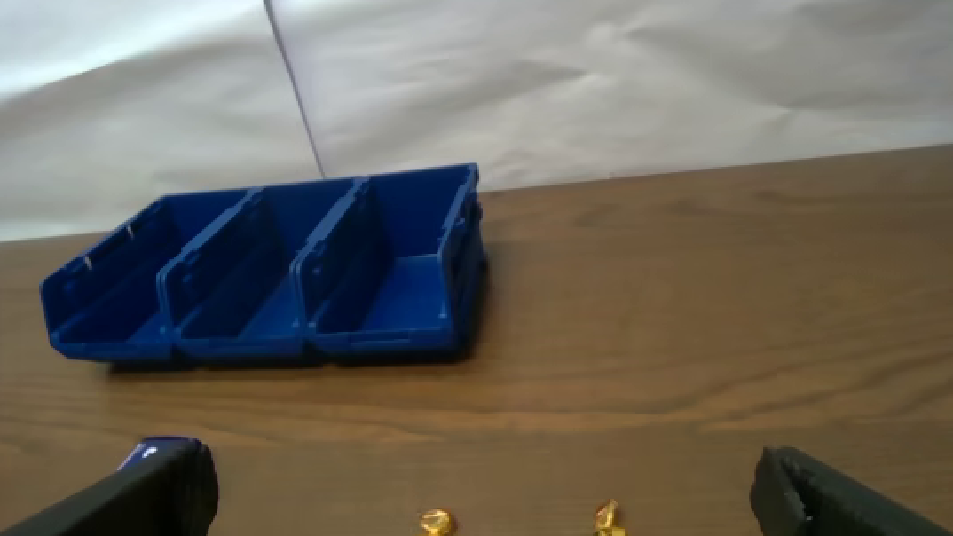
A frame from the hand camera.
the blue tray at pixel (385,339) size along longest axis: 32 cm
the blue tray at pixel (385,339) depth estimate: 37 cm
